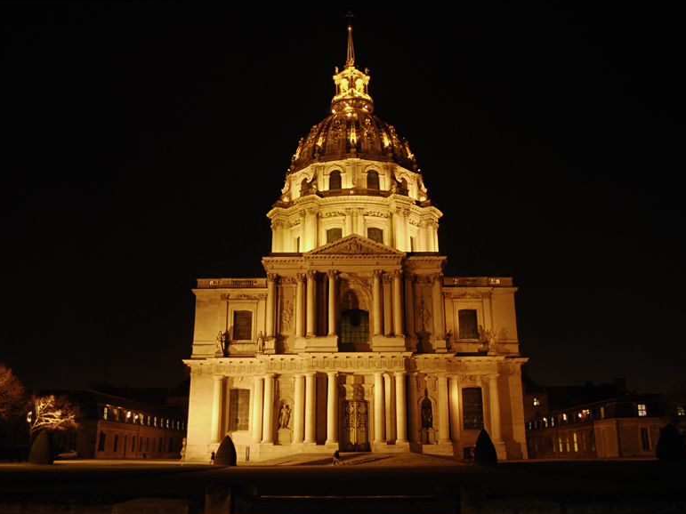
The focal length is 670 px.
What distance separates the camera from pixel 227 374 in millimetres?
45326

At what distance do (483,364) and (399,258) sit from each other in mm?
9062

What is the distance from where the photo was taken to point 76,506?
11992 millimetres

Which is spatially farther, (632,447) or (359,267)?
(632,447)

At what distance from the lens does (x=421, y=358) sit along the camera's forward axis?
43806 mm

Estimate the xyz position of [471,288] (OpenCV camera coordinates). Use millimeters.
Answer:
(9094, 2243, 47370)

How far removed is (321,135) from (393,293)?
75.7 ft

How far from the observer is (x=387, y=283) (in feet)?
148

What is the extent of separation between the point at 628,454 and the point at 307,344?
105ft

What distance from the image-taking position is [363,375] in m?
43.7

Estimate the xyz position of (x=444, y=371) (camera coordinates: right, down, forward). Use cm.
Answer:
(662, 747, 4361)

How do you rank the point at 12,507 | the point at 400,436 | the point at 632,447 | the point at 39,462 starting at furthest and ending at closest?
the point at 632,447
the point at 400,436
the point at 39,462
the point at 12,507

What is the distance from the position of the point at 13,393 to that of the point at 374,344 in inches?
1002

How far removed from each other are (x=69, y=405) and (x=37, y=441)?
2561 centimetres

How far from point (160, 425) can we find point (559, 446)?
43.7 metres

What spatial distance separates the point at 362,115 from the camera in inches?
2539

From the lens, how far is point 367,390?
4358 centimetres

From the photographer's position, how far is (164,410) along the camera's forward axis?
262 ft

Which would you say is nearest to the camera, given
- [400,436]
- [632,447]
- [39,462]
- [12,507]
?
[12,507]

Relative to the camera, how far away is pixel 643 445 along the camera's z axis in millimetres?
57776

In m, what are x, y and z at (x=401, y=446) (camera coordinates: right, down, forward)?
(3.54, 11.47, 40.37)

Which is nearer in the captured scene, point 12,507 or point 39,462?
point 12,507

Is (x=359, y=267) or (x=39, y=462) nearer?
(x=39, y=462)
